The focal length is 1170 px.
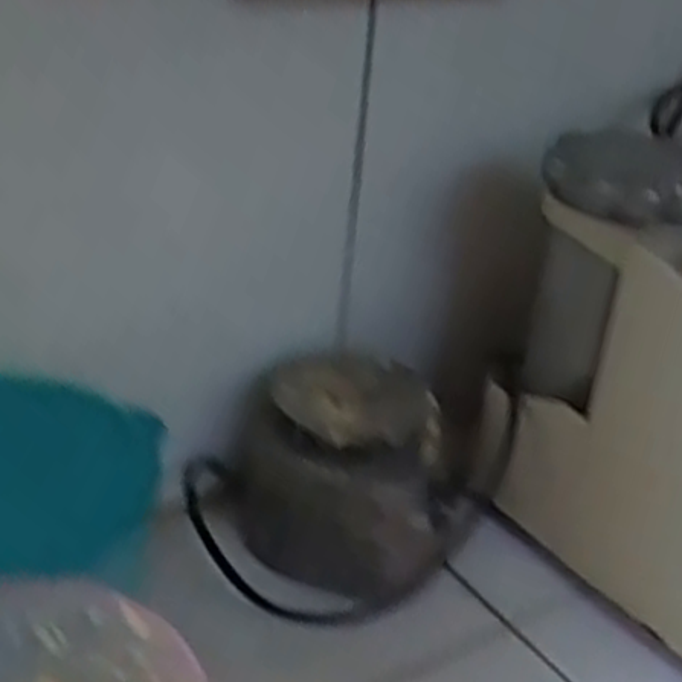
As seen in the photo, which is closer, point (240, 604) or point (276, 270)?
point (240, 604)

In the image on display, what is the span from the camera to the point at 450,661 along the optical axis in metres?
0.708

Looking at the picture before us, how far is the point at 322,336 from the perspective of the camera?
0.823m

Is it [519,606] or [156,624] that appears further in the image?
[519,606]

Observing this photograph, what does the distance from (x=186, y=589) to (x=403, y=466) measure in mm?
151

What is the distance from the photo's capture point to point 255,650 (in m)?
0.695

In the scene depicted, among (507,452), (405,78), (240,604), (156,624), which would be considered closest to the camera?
(156,624)

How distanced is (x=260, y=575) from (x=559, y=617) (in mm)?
195

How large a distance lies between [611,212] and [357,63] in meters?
0.176

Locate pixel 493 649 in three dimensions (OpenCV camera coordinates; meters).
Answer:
(0.094, 0.191, 0.717)

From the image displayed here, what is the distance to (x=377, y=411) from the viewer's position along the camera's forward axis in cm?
75.2

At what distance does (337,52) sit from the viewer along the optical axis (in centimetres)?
69.8

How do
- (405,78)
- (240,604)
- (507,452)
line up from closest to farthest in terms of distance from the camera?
1. (240,604)
2. (507,452)
3. (405,78)

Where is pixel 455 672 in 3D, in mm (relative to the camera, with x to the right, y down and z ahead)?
(70, 202, 706)

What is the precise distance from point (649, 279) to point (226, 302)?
0.310m

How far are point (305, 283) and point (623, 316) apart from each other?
22.6 centimetres

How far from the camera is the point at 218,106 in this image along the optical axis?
751mm

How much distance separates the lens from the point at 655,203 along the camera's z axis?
67.2 cm

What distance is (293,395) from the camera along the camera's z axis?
75.2 centimetres

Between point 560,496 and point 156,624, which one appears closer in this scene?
point 156,624

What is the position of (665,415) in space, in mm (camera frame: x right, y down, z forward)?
(186, 43, 668)

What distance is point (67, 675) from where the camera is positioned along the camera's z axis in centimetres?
54.9

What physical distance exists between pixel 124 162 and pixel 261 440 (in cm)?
21.2
